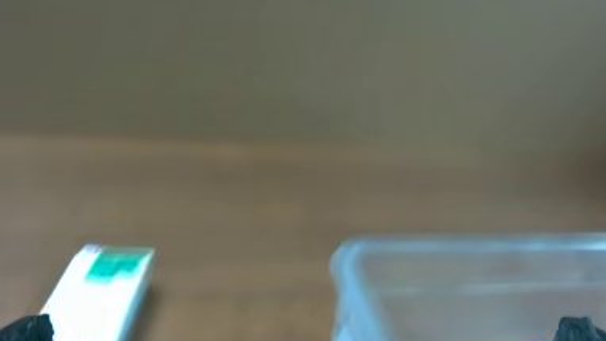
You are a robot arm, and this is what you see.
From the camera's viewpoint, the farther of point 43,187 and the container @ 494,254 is point 43,187.
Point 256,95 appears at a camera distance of 24 inches.
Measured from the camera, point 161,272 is 16 inches away.
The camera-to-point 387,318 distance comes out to 13 inches.
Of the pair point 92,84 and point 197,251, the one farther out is point 92,84.
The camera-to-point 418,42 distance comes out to 25 inches.
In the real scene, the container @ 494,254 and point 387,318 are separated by 3 inches, point to point.
